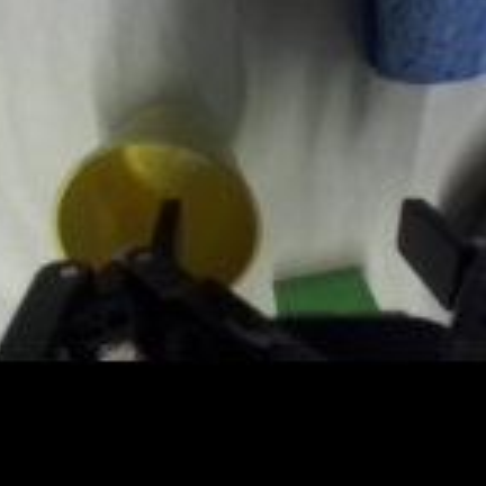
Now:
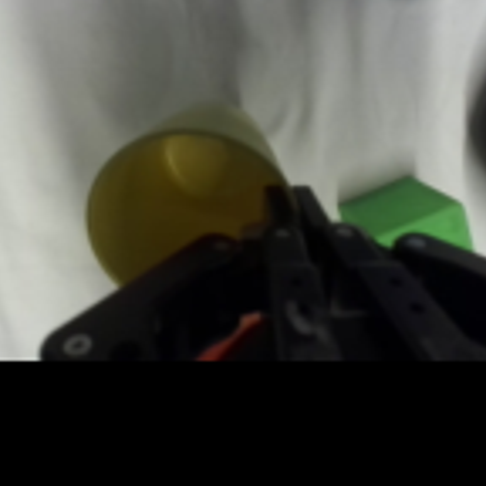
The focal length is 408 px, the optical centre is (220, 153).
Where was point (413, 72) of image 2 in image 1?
[379, 163]
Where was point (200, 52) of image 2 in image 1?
[133, 111]
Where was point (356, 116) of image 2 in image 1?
[304, 200]
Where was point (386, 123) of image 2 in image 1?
[338, 211]
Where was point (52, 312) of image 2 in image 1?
out of view
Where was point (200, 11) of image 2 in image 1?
[135, 69]
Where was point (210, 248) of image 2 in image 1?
on the gripper
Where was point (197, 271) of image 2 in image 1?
on the gripper
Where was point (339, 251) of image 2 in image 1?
on the gripper
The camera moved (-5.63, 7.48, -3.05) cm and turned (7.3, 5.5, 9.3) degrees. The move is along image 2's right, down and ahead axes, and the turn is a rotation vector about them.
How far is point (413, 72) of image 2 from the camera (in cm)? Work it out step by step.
Same point in image 1: (379, 163)
Lens distortion: small
Corrected for the turn = (379, 163) rotated by (-7.3, -5.5, -9.3) degrees = (340, 192)
Shift in y = 192 - 72 = 120 px
Pixels from centre = 192 - 153 = 39 px
Depth = (focal length * move down - pixels from centre * move ahead) / shift = (408 * 7.48 - 39 * (-3.05)) / 120 = (3051.84 - (-118.95)) / 120 = 3170.79 / 120 = 26.4 cm
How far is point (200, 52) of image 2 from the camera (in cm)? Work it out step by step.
Same point in image 1: (133, 111)
Lens distortion: small
Corrected for the turn = (133, 111) rotated by (-7.3, -5.5, -9.3) degrees = (90, 181)
Shift in y = 181 - 52 = 129 px
Pixels from centre = 181 - 153 = 28 px
Depth = (focal length * move down - pixels from centre * move ahead) / shift = (408 * 7.48 - 28 * (-3.05)) / 129 = (3051.84 - (-85.4)) / 129 = 3137.24 / 129 = 24.3 cm
